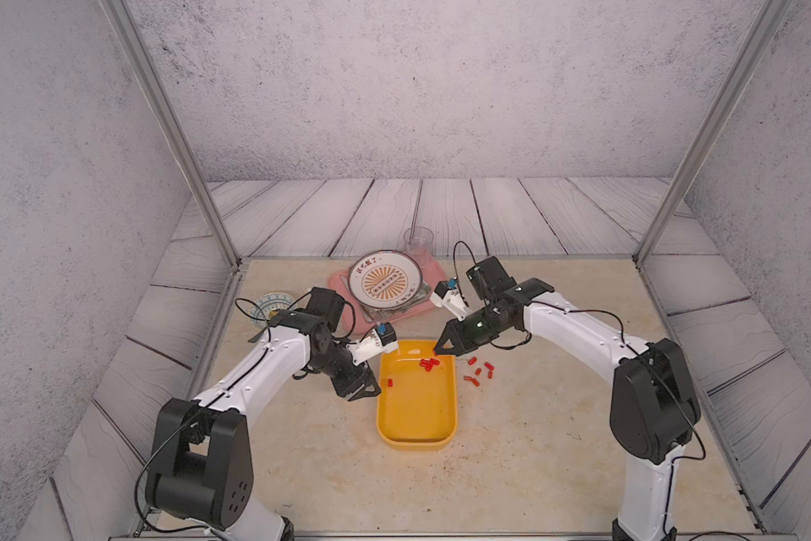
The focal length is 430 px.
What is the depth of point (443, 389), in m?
0.959
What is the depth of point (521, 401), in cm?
95.0
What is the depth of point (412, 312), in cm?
110.4
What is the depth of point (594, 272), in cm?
121.5
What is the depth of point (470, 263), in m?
1.235
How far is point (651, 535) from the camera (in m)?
0.619
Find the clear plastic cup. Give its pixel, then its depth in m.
(418, 240), 1.221 m
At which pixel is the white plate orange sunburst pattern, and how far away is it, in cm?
(386, 279), 116.3 cm
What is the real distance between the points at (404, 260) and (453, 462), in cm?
54.6
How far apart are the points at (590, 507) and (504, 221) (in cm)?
71.1
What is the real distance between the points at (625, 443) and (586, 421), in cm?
40.1
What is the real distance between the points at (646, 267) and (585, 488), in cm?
71.6
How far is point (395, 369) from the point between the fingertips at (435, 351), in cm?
16.0
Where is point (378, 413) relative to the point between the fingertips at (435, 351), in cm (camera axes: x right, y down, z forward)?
-11.6, 12.3, -1.4
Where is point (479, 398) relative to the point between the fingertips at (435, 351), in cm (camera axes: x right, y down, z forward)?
10.2, 11.6, 8.0
